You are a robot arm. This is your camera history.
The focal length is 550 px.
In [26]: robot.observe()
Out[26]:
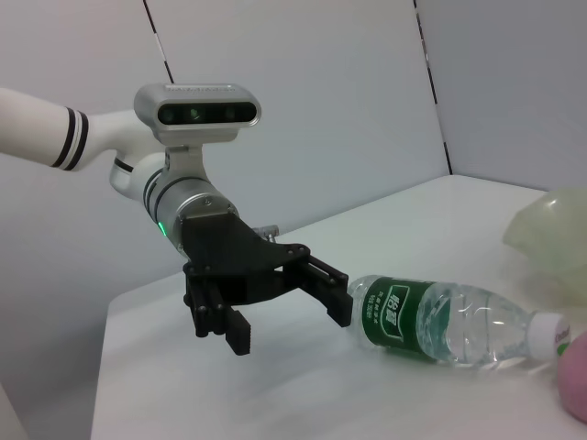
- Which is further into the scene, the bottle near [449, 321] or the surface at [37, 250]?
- The surface at [37, 250]
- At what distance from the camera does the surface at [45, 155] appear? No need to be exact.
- Approx. 47 centimetres
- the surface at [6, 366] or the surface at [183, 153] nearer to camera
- The surface at [183, 153]
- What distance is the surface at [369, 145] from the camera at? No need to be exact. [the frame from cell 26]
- Approx. 93 centimetres
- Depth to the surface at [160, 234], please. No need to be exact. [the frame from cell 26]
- Approx. 87 centimetres
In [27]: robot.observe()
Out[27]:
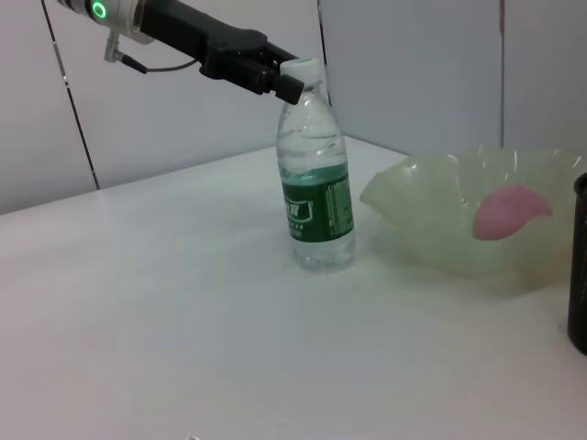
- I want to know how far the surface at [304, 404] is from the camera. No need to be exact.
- Approx. 34 centimetres
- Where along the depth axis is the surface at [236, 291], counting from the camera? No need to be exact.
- Approx. 49 centimetres
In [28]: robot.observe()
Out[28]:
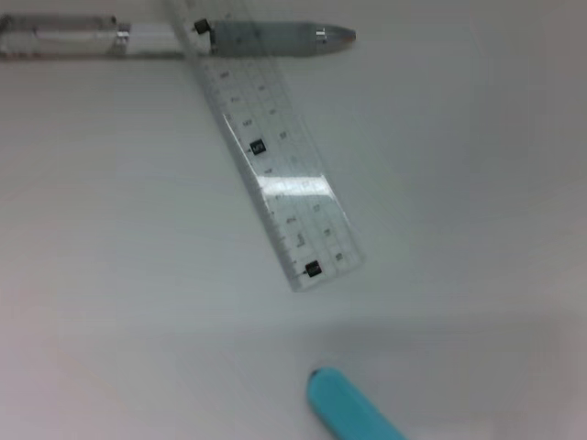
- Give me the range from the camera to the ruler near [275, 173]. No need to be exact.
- Approx. 21 centimetres
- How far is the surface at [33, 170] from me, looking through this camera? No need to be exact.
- Approx. 21 centimetres
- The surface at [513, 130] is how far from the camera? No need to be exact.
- Approx. 22 centimetres
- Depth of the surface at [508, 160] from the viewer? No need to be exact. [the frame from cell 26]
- Approx. 81 centimetres
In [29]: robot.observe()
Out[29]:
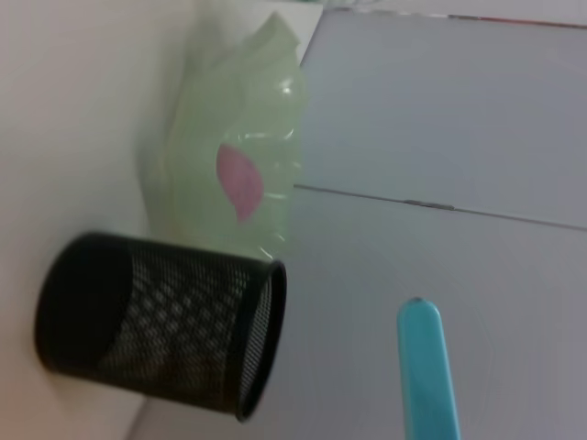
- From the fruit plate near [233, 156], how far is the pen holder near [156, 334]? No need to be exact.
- Approx. 18 centimetres
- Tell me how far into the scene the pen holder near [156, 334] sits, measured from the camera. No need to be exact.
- Approx. 26 centimetres
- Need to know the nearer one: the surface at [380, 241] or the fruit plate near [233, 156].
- The fruit plate near [233, 156]
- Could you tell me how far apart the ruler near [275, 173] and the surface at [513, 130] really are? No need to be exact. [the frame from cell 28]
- Approx. 10 centimetres
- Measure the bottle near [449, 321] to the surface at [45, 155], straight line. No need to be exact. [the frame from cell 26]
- Approx. 35 centimetres
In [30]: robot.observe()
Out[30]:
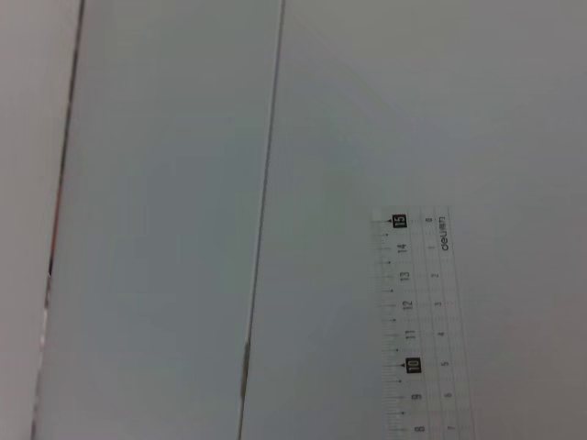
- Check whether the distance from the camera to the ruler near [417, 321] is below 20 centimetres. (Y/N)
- N
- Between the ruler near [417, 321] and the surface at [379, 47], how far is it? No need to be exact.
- Approx. 20 centimetres
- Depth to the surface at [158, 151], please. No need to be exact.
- Approx. 60 centimetres
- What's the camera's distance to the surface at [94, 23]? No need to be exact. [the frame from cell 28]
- Approx. 21 centimetres
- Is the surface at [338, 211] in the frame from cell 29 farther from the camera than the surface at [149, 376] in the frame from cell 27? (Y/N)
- Y
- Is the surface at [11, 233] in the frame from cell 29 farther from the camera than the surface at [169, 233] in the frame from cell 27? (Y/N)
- N
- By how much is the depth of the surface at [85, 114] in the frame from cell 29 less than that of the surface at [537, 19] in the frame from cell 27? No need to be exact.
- 25 centimetres
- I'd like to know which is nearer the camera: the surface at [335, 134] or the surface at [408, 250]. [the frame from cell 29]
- The surface at [408, 250]
